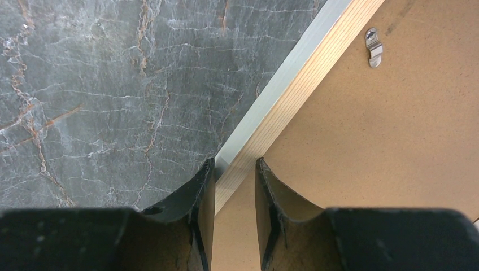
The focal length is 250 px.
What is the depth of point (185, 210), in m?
0.073
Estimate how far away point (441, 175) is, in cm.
21.3
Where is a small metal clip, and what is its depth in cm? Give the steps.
Pixel: (373, 44)
Edge pixels: (371, 28), (377, 65)
Size in the image = √((377 - 371)² + (65 - 28)²) = 37 px
Actual size ≈ 2.2 cm
Distance from the camera = focal length × actual size / size in the image = 250 × 2.2 / 37 = 14.9 cm
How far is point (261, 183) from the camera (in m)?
0.104
